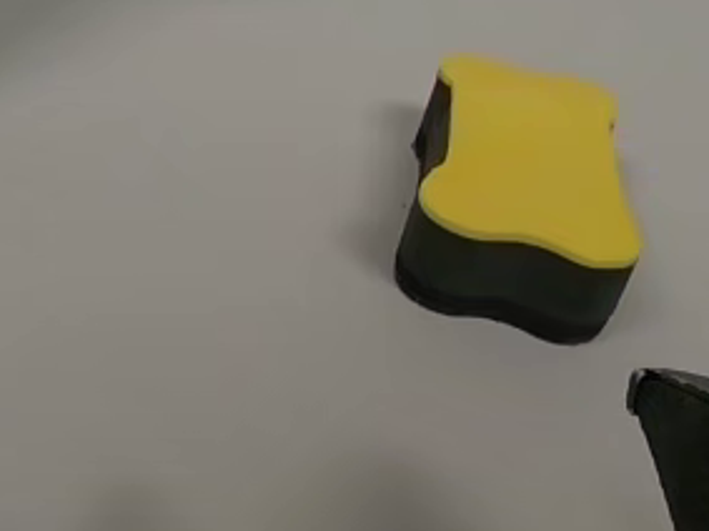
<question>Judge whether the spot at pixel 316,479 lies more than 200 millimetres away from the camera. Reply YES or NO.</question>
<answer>NO</answer>
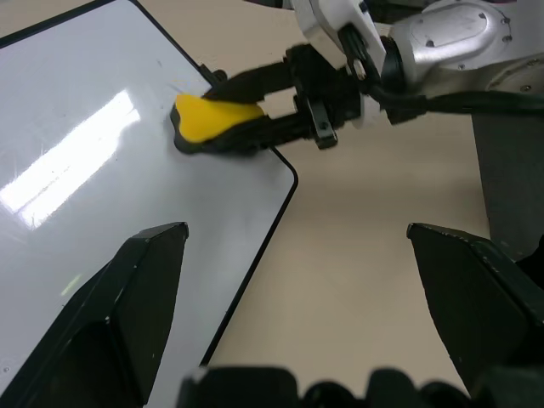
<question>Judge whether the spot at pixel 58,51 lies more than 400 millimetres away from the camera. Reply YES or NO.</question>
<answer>NO</answer>
